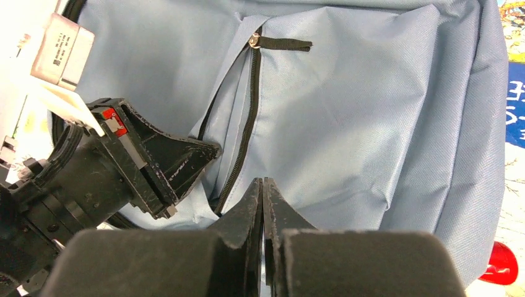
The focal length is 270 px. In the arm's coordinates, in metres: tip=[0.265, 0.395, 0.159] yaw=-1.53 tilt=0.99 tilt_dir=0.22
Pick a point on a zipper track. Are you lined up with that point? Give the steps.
Zipper track: at (255, 59)
Going straight down, the gripper lands at: (292, 181)
Gap right in the picture ~ -0.032 m
Gap up in the picture ~ 0.115 m
Picture right, in the arm's axes = (cos(yaw), sin(yaw)) = (cos(-1.53), sin(-1.53)) = (0.041, -0.999)
Picture up, in the arm's axes = (-sin(yaw), cos(yaw)) = (0.999, 0.041)
Move = gap right * picture right + gap up * picture up = -0.032 * (0.041, -0.999) + 0.115 * (0.999, 0.041) = (0.114, 0.037) m
Target = tip + move = (0.265, 0.395) + (0.114, 0.037) = (0.379, 0.432) m
Length of the move = sqrt(0.114**2 + 0.037**2) = 0.120 m
Lined up (within 0.02 m)? 0.120 >= 0.02, so no
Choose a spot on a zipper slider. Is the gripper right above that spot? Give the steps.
Zipper slider: at (259, 41)
Going straight down, the gripper lands at: (292, 181)
Gap right in the picture ~ -0.028 m
Gap up in the picture ~ 0.130 m
Picture right, in the arm's axes = (cos(yaw), sin(yaw)) = (cos(-1.53), sin(-1.53)) = (0.041, -0.999)
Picture up, in the arm's axes = (-sin(yaw), cos(yaw)) = (0.999, 0.041)
Move = gap right * picture right + gap up * picture up = -0.028 * (0.041, -0.999) + 0.130 * (0.999, 0.041) = (0.129, 0.033) m
Target = tip + move = (0.265, 0.395) + (0.129, 0.033) = (0.394, 0.428) m
Length of the move = sqrt(0.129**2 + 0.033**2) = 0.133 m
Lined up (within 0.02 m)? 0.133 >= 0.02, so no
